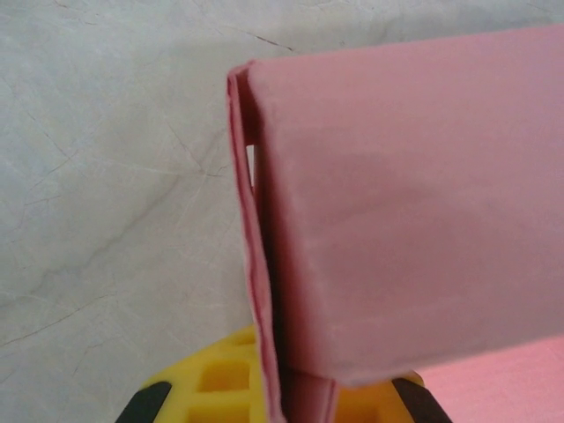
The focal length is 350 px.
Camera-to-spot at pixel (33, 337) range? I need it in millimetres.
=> 124 mm
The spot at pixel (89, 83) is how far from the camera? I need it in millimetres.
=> 146 mm
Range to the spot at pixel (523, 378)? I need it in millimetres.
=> 141 mm
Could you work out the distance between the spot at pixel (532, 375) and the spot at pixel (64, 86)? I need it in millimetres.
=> 229 mm
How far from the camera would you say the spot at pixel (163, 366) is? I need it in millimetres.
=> 126 mm
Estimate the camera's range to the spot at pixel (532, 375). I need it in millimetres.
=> 141 mm
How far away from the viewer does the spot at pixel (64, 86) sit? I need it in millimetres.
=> 144 mm
